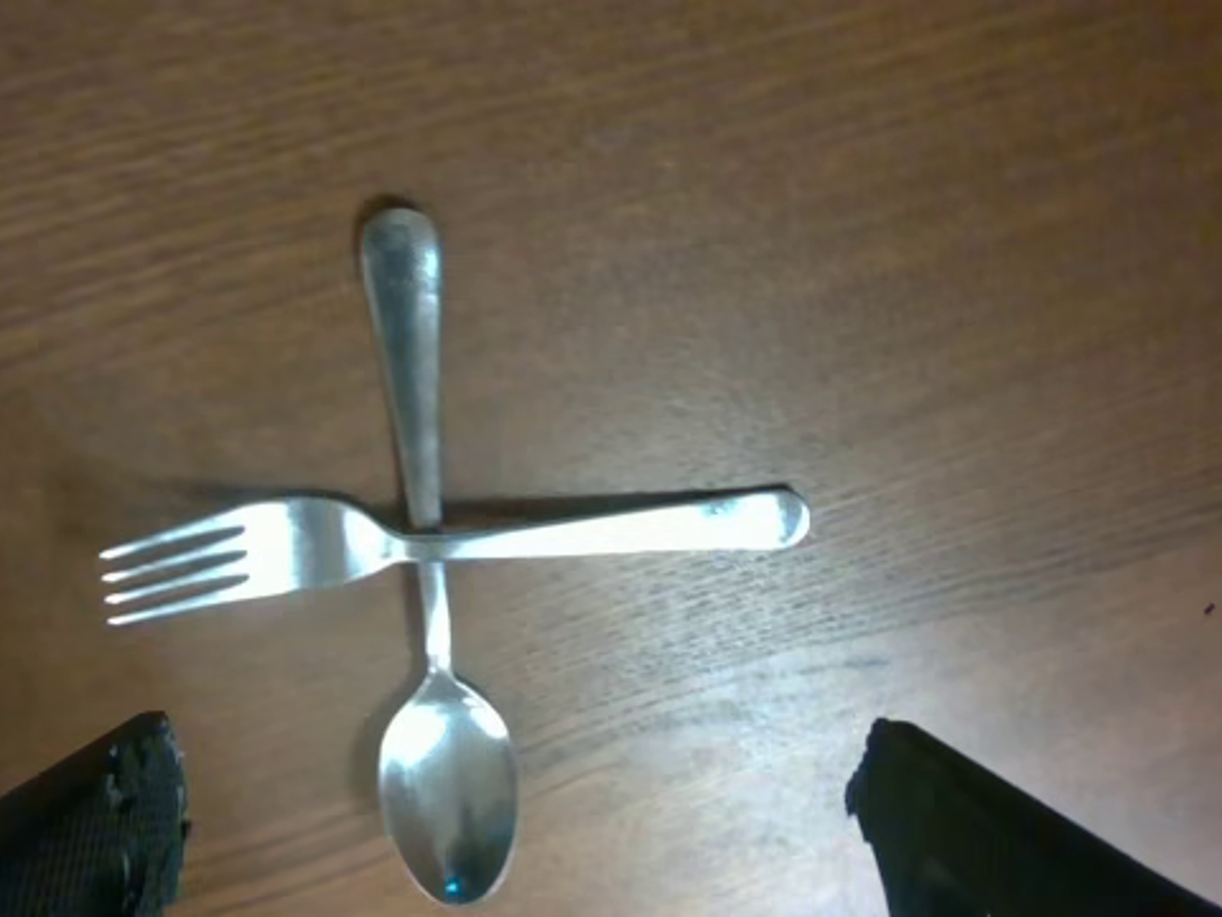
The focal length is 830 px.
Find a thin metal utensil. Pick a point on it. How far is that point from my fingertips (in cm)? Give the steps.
Where the fingertips would meet: at (517, 759), depth ≈ 9.5 cm
Thin metal utensil: at (281, 546), depth ≈ 21.2 cm
Forward = object depth − fingertip depth = 21.2 − 9.5 = 11.7 cm
Right of the fingertips ≈ -6.1 cm
Down from the fingertips ≈ -1.2 cm
Distance = √(forward² + right² + down²) = √(11.7² + (-6.1)² + (-1.2)²) = 13.2 cm
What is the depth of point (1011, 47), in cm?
21.9
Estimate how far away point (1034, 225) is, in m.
0.238
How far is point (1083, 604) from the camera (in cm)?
29.4
